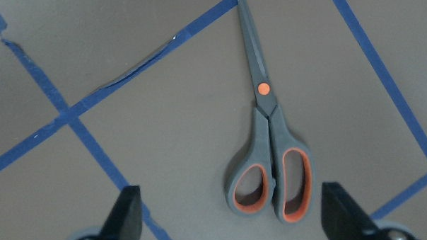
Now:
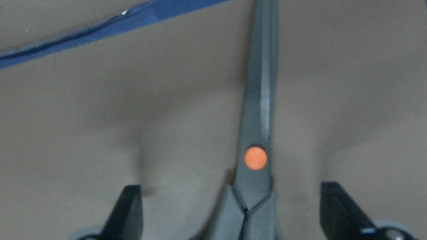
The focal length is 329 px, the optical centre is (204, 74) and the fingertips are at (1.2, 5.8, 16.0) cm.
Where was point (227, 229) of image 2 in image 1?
[261, 129]
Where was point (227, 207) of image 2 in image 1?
[258, 118]
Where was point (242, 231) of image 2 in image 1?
[269, 128]
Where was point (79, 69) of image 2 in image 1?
[159, 74]
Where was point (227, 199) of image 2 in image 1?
[256, 114]
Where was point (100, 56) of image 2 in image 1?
[168, 64]
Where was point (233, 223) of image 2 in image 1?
[263, 125]
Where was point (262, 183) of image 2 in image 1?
[271, 100]
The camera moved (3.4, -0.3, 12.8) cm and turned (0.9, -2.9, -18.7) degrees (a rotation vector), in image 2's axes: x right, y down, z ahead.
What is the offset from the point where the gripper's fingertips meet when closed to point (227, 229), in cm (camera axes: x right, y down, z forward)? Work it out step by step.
Same point in image 1: (261, 129)
Lens distortion: small
Corrected for the turn = (261, 129) rotated by (-0.9, 2.9, 18.7) degrees = (256, 153)
Parallax in y = 153 - 229 = -76 px
Pixels from centre = 153 - 74 = 79 px
Depth = (focal length * move down - pixels from centre * move ahead) / parallax = (329 * (-0.3) - 79 * 12.8) / (-76) = (-98.7 - 1011.2) / (-76) = -1109.9 / (-76) = 14.6 cm
Right of the camera = (x - centre x) * depth / focal length = (227 - 204) * 14.6 / 329 = 1.0 cm
Down from the camera = (y - centre y) * depth / focal length = (229 - 74) * 14.6 / 329 = 6.9 cm
Offset = (right, down, depth) - fingertips = (1.0, 6.9, 14.6) - (1.2, 5.8, 16.0) = (-0.2, 1.1, -1.4) cm
Between the fingers? yes
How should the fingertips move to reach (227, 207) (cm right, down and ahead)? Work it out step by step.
Same point in image 1: (258, 118)
Lens distortion: small
Corrected for the turn = (258, 118) rotated by (-0.9, 2.9, 18.7) degrees = (257, 141)
Parallax in y = 141 - 207 = -66 px
Pixels from centre = 141 - 74 = 67 px
Depth = (focal length * move down - pixels from centre * move ahead) / parallax = (329 * (-0.3) - 67 * 12.8) / (-66) = (-98.7 - 857.6) / (-66) = -956.3 / (-66) = 14.5 cm
Right of the camera = (x - centre x) * depth / focal length = (227 - 204) * 14.5 / 329 = 1.0 cm
Down from the camera = (y - centre y) * depth / focal length = (207 - 74) * 14.5 / 329 = 5.9 cm
Offset = (right, down, depth) - fingertips = (1.0, 5.9, 14.5) - (1.2, 5.8, 16.0) = (-0.2, 0.1, -1.5) cm
Between the fingers? yes
